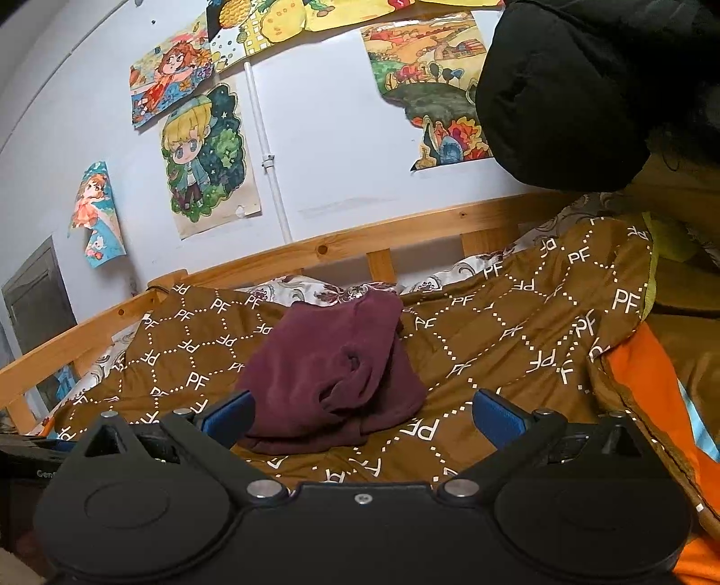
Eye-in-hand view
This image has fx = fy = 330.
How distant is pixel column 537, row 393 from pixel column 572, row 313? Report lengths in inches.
4.6 inches

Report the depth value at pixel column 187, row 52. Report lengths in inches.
23.0 inches

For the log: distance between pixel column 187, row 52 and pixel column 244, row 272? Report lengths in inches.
25.0 inches

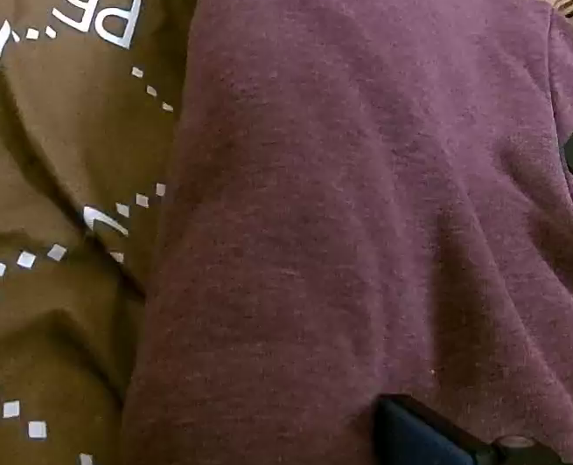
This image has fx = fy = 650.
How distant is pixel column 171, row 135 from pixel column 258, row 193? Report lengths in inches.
3.0 inches

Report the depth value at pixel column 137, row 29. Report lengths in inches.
9.5 inches

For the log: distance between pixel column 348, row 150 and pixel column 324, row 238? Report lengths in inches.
1.2 inches

